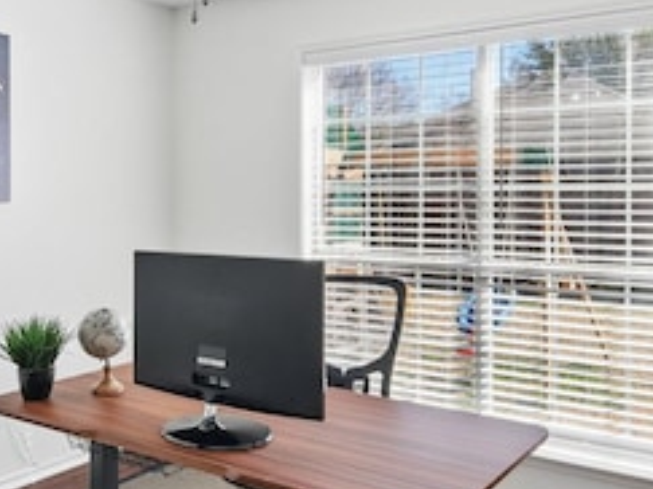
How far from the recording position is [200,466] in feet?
6.10

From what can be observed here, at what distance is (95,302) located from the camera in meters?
4.02

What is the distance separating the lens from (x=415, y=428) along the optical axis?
7.06 feet

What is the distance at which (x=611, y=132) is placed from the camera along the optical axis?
3218mm

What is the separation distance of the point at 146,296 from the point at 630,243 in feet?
6.49

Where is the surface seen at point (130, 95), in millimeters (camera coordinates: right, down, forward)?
(-1074, -814, 4170)

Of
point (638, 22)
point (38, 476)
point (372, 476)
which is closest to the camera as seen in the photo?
point (372, 476)

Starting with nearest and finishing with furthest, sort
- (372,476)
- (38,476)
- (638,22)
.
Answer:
(372,476) → (638,22) → (38,476)

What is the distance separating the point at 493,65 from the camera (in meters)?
3.48

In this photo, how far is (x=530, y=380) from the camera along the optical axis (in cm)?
349

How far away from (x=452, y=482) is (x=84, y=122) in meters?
2.85

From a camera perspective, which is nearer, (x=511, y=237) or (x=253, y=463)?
(x=253, y=463)

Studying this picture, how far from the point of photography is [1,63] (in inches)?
135

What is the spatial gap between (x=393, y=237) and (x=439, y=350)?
1.86 ft

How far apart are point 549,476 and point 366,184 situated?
1.54 m

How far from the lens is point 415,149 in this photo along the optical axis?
3.74 metres

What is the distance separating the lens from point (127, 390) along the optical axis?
2498 millimetres

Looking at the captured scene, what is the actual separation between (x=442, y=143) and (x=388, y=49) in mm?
522

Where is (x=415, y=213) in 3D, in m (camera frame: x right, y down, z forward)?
(0.41, -0.15, 3.75)

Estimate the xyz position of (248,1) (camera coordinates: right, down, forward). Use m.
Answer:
(-0.43, -1.31, 4.13)

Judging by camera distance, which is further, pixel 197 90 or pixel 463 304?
pixel 197 90

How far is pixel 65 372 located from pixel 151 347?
1796 mm
